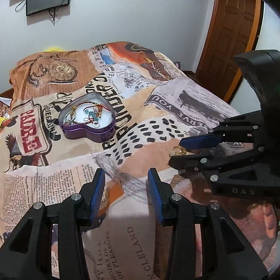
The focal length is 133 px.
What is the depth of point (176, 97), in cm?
27.5
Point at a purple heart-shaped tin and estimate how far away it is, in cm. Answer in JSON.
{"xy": [89, 119], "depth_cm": 22.3}
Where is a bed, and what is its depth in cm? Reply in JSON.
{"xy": [191, 103], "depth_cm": 27.8}
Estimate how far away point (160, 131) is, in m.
0.189
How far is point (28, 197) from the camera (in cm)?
13.8
